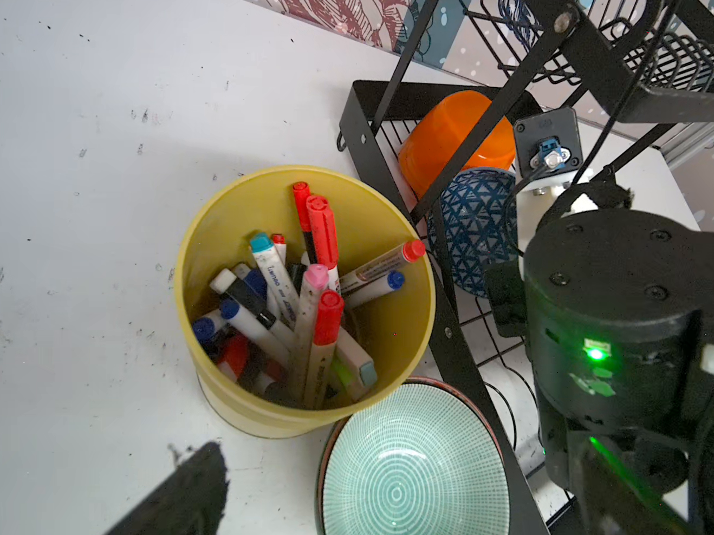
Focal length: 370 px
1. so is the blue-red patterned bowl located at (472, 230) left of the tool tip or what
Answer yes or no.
no
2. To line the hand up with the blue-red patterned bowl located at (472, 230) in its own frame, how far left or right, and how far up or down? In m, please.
0.070 metres to the right, then 0.047 metres down
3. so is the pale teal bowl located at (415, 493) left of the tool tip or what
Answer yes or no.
no
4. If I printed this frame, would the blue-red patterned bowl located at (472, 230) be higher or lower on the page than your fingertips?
higher
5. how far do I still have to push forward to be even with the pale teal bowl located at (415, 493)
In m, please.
roughly 0.089 metres
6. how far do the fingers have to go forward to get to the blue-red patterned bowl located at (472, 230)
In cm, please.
roughly 24.0 centimetres
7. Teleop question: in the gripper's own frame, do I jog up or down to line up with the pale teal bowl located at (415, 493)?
down
